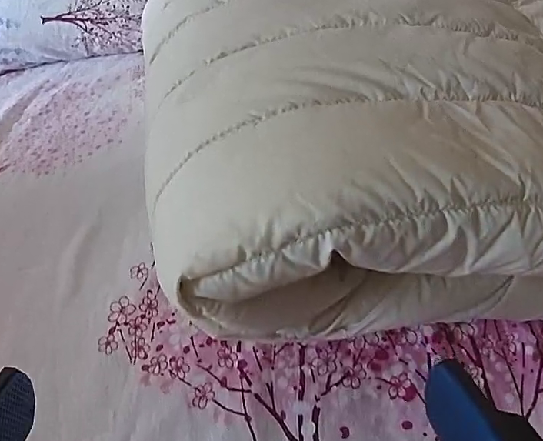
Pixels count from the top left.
(1) Can you tell how far the pink tree-print sheet at (x=49, y=316) is from the camera? (in metres) Just the number. If it isn't there, say 'n/a'.
Solution: 0.200
(2) Checking: how far is point (x=281, y=175) from my camera right now? (in metres) Just the number.
Solution: 0.134
(3) Do you see a bed anywhere? Reply YES or NO.
Solution: YES
(4) Is there a cream quilted puffer jacket in view? Reply YES or NO.
Solution: YES
(5) In this picture, how far from the camera is point (x=533, y=205)? (in metres) Just the number.
Solution: 0.134
